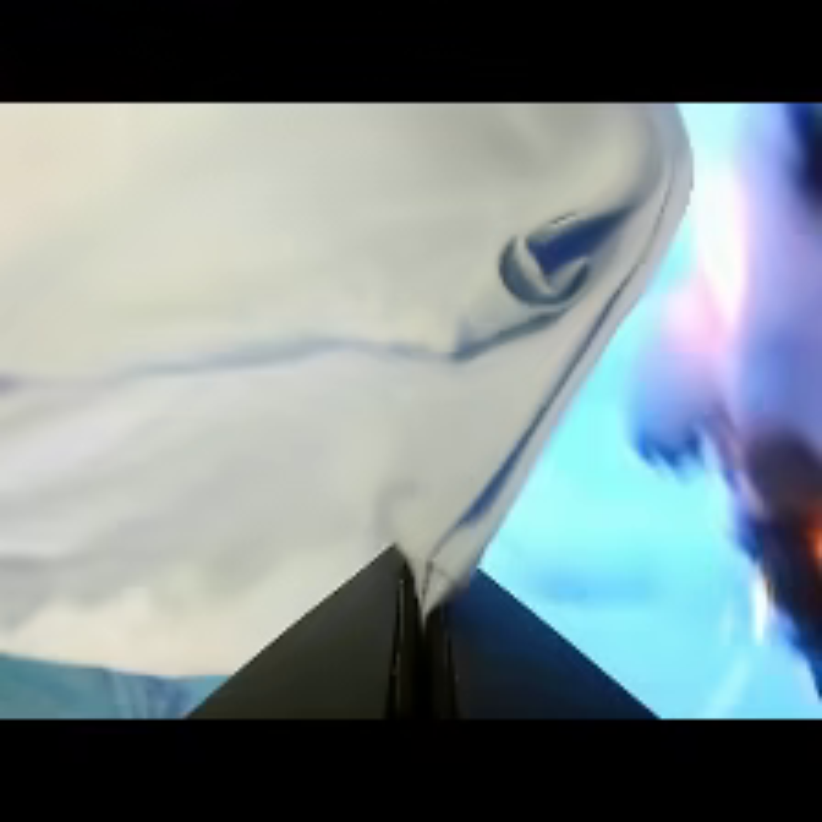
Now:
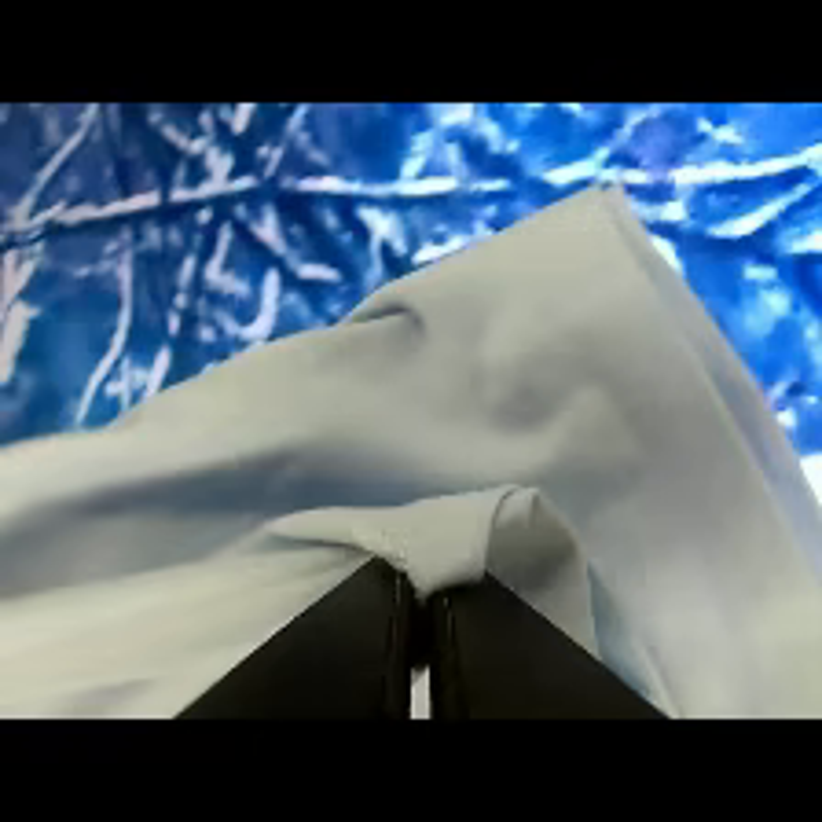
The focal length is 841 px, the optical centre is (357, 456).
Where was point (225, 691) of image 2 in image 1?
on the gripper
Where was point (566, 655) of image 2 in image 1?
on the gripper
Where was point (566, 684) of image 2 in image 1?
on the gripper
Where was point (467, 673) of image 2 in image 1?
on the gripper
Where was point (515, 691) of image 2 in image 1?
on the gripper
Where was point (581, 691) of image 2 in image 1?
on the gripper
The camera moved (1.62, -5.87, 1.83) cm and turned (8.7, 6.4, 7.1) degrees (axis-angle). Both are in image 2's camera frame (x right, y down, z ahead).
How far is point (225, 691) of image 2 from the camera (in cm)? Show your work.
In image 1: it moves with the camera, so can't triangulate
Depth ≈ 10.8 cm
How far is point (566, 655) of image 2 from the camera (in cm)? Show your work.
In image 1: it moves with the camera, so can't triangulate
Depth ≈ 12.0 cm
